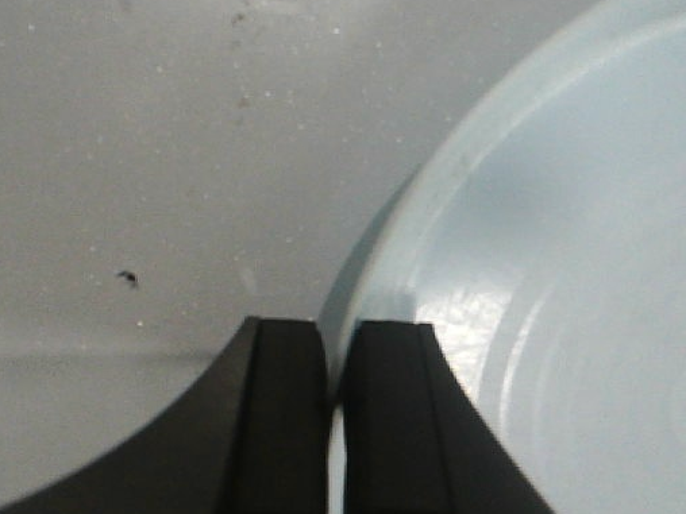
Camera distance of the surface at x=539, y=145 (meters)?
0.121

Tell me the depth offset from the surface at x=538, y=494 to the surface at x=373, y=50. Give it in meters.
0.035

What's the distance from my viewpoint to the surface at x=83, y=289 (meters)?
0.120

Let me know the depth of the surface at x=38, y=24. Give it in meters.
0.106

